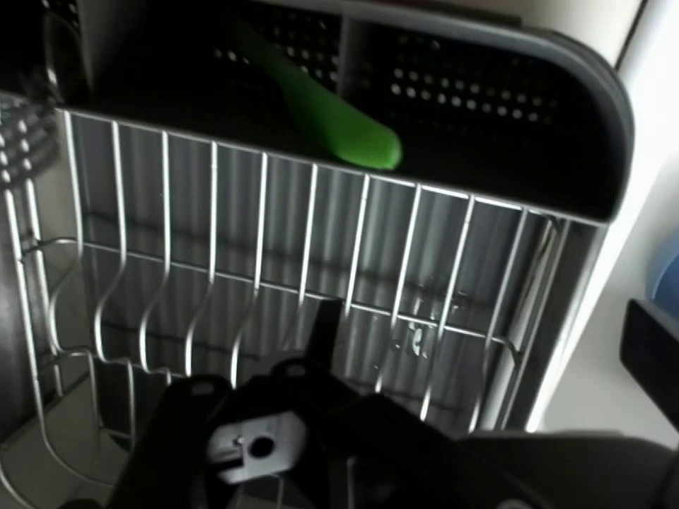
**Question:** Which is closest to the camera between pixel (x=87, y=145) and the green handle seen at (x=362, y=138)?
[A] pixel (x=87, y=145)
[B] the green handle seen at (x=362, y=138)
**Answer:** [B]

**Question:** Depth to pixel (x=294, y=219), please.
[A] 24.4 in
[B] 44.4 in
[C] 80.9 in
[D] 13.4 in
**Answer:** [D]

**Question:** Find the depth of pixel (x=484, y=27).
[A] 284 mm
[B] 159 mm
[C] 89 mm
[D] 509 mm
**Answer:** [B]

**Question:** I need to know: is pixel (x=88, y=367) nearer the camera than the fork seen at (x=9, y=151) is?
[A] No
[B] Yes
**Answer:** [A]

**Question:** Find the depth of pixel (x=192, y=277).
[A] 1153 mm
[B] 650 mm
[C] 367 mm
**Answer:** [C]

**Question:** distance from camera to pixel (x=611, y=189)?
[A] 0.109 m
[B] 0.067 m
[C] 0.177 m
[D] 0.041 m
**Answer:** [C]

